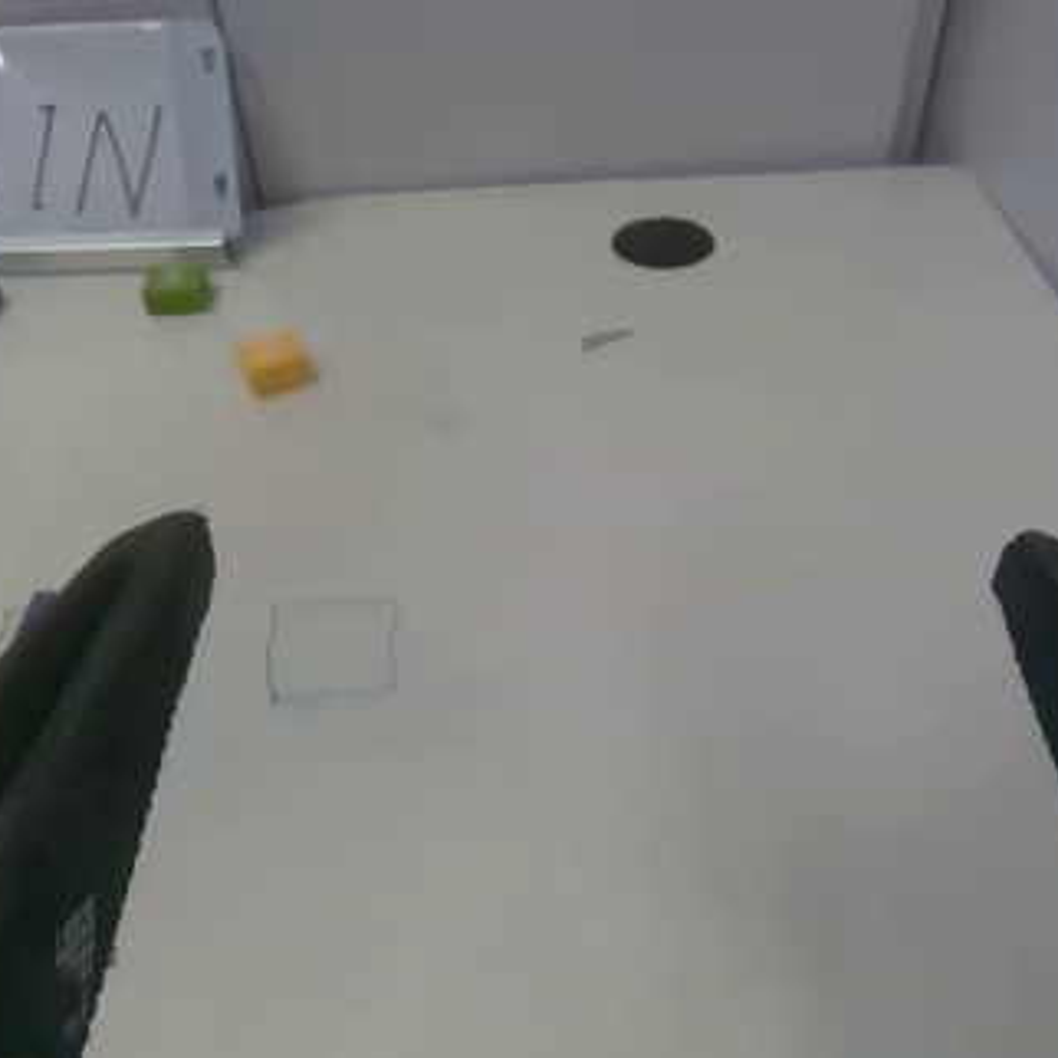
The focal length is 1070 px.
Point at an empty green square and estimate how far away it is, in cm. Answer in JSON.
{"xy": [336, 645], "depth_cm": 41.2}
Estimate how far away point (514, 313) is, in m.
0.568
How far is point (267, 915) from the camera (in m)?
0.335
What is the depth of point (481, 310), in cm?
57.2
